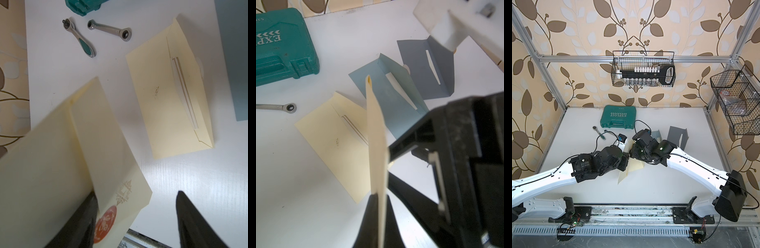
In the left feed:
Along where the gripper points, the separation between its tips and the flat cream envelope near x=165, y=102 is 19 centimetres.
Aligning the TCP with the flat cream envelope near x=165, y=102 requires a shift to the right.
